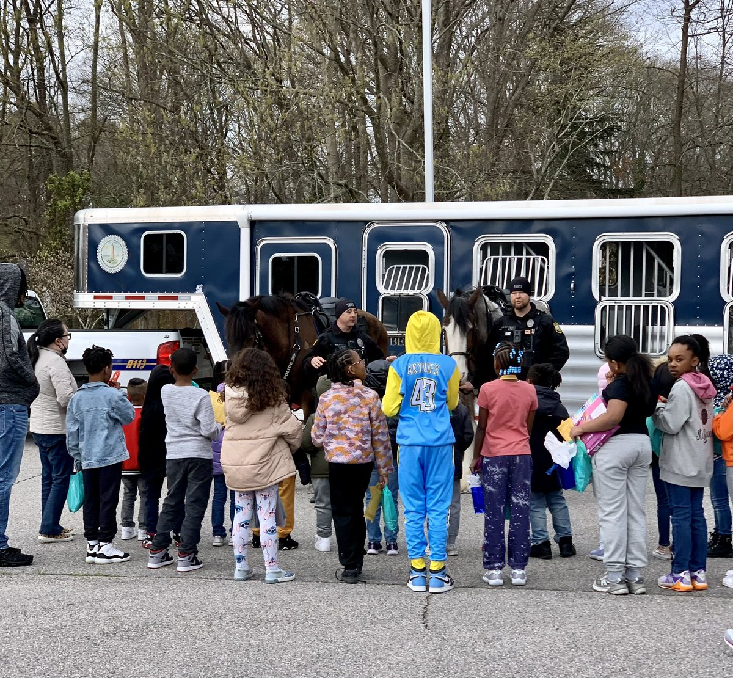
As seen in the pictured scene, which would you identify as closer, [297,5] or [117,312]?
[117,312]

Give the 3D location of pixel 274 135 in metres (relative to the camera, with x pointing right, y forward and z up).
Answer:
(-1.70, 16.95, 3.75)

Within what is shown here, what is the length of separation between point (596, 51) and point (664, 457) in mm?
15856

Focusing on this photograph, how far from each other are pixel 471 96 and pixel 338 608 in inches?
663

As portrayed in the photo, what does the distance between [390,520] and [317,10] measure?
42.8 ft

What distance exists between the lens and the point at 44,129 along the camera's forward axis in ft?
84.1

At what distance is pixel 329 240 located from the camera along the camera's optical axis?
10969mm

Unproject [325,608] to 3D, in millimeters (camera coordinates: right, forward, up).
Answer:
(-251, 5586, -1639)

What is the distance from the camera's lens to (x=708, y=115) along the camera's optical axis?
89.7 ft

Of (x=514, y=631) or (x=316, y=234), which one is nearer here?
(x=514, y=631)

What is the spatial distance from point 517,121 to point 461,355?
13700 mm

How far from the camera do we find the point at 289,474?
6.20 meters

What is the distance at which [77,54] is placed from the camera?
25984 mm

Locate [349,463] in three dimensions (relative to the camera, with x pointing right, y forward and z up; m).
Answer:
(-0.11, 6.06, -0.82)

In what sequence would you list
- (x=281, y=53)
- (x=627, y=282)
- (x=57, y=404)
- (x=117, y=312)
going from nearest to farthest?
1. (x=57, y=404)
2. (x=627, y=282)
3. (x=117, y=312)
4. (x=281, y=53)

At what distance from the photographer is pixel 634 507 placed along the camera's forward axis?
5.87 meters

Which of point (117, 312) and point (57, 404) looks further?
point (117, 312)

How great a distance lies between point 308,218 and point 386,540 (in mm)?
5052

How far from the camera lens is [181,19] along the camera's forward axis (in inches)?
698

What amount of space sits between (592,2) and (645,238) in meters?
13.4

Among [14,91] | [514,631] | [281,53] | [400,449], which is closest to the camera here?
[514,631]

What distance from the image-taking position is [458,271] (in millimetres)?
10688

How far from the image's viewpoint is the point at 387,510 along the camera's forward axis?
6.68 m
